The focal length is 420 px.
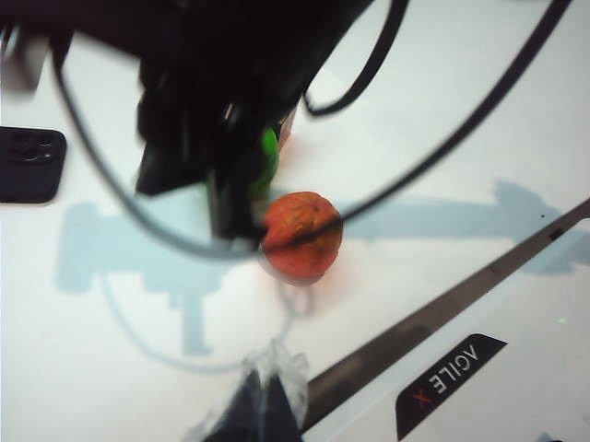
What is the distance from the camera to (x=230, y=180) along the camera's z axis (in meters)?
0.16

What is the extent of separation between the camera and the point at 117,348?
0.32 m

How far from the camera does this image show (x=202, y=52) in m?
0.16

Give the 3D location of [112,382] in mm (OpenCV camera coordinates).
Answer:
(-138, 116, 305)

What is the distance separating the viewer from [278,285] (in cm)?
37.5

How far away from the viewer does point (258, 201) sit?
42.1 cm

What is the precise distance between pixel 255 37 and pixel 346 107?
38.1 centimetres

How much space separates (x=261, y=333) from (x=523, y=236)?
322 mm

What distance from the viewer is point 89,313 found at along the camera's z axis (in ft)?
1.07

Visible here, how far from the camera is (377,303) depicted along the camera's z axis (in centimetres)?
38.8

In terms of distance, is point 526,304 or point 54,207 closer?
point 54,207

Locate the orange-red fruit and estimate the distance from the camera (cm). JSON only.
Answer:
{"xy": [303, 235], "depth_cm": 33.2}

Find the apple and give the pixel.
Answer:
[265,159]

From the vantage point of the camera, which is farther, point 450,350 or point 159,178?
point 450,350

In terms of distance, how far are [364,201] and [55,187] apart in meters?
0.29

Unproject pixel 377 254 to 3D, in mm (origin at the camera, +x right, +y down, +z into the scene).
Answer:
(75, 32, 417)

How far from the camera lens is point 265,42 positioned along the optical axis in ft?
0.53

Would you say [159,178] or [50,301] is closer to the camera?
[159,178]

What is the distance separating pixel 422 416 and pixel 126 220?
0.30m
